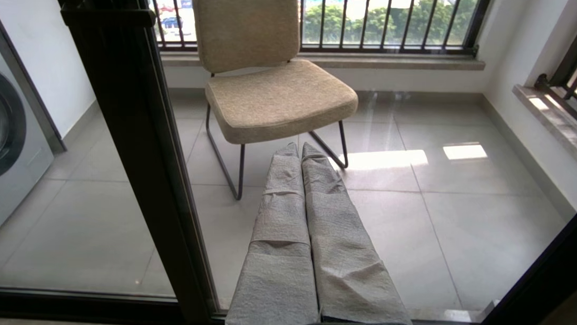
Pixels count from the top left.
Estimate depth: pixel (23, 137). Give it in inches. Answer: 58.4 in
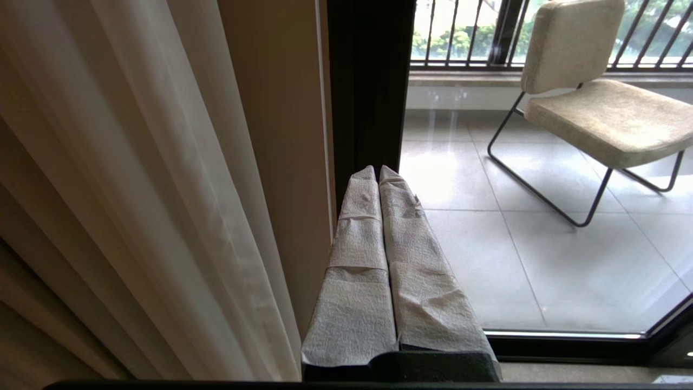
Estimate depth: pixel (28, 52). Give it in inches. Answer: 9.5 in
